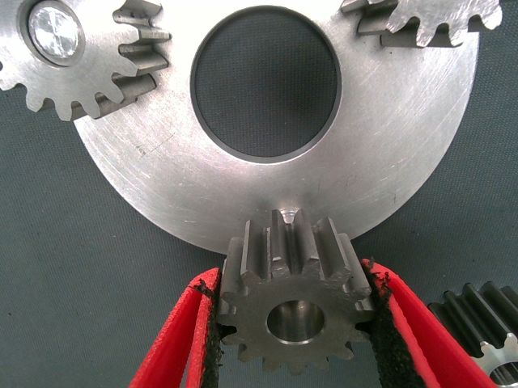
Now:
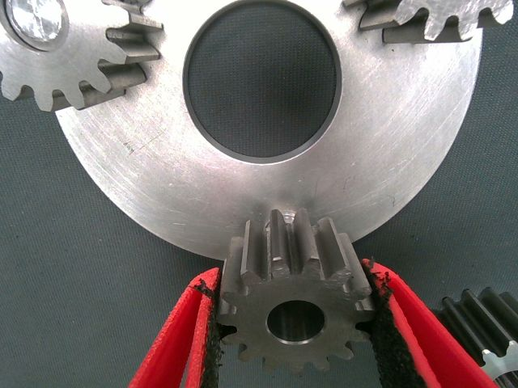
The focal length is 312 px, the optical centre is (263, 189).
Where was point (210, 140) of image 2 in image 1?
[216, 141]
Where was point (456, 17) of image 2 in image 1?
[447, 24]
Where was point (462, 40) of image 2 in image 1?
[453, 45]
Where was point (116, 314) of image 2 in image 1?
[131, 307]
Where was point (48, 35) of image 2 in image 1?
[67, 52]
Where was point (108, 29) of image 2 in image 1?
[120, 45]
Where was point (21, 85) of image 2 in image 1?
[43, 98]
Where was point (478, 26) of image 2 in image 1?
[468, 31]
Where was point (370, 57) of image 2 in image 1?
[368, 60]
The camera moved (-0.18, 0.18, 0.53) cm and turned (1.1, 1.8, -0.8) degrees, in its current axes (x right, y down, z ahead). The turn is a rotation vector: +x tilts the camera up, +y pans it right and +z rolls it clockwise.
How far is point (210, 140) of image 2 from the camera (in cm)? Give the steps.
In image 1: (216, 141)
Lens distortion: small
Without the rotation = (216, 141) rotated by (-1.1, -1.8, 0.8) degrees = (207, 146)
Disparity in y = 146 - 140 = 6 px, too small to triangulate
Depth ≈ 10.9 cm
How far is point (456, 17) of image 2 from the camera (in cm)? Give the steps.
In image 1: (447, 24)
Lens distortion: small
Without the rotation = (447, 24) rotated by (-1.1, -1.8, 0.8) degrees = (434, 37)
Disparity in x = 434 - 456 = -22 px
Pixels from centre = 434 - 263 = 171 px
Depth = (focal length * move right - pixels from centre * move ahead) / disparity = (312 * (-0.18) - 171 * 0.53) / (-22) = (-56.16 - 90.63) / (-22) = -146.79 / (-22) = 6.7 cm
